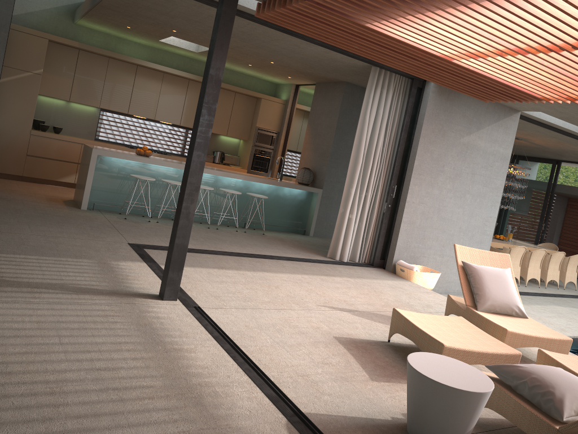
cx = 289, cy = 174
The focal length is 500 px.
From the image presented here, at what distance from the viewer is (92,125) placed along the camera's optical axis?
31.6 feet

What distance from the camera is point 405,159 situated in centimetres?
766

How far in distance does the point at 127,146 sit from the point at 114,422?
813 centimetres

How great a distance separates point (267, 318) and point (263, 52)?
5.11 metres

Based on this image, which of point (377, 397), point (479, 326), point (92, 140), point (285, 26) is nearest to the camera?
point (377, 397)

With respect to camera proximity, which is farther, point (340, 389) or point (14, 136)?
point (14, 136)

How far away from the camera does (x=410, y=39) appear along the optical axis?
501 centimetres

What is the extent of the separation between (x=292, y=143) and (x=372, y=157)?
4.20 m

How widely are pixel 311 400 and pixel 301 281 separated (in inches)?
112

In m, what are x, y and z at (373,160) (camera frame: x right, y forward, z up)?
(1.28, 7.55, 0.22)

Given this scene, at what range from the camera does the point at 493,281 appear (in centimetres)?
512

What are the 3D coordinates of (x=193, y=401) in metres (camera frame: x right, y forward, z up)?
(-0.50, 2.61, -1.18)

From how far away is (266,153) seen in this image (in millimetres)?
10948

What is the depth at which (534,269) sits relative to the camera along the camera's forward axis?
10.7 m

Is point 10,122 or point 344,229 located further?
point 10,122

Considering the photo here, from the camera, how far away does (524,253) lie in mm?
10446

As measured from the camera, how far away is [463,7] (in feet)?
12.9

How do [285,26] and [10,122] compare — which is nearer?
[285,26]

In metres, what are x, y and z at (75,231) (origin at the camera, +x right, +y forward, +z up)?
(-2.47, 5.78, -0.66)

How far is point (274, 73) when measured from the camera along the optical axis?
10087mm

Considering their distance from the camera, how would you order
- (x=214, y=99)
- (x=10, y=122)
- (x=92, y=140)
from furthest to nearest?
(x=92, y=140), (x=10, y=122), (x=214, y=99)

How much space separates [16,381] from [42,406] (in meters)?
0.27

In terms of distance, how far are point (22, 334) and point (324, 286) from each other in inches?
137
